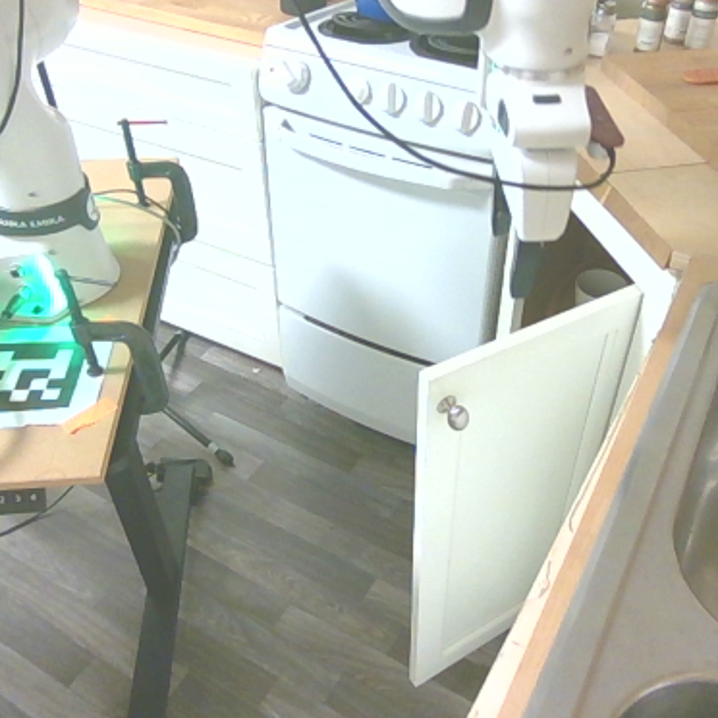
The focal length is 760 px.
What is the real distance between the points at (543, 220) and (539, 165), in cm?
4.7
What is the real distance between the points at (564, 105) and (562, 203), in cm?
7.5
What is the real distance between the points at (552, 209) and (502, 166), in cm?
10.1
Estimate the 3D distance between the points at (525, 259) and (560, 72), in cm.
17.3
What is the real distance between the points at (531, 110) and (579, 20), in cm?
7.4
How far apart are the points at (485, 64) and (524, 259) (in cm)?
17.6
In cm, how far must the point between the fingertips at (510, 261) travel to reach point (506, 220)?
4.5
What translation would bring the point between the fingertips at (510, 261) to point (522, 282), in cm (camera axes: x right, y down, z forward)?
0.6, 2.3, -4.6
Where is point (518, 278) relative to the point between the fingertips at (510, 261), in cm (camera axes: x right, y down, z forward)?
0.2, 1.9, -5.1
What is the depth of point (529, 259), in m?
0.690
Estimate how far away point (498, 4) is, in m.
0.564
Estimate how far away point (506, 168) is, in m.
0.666
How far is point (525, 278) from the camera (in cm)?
71.1
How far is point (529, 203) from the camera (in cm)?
59.6
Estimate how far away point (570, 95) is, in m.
0.591
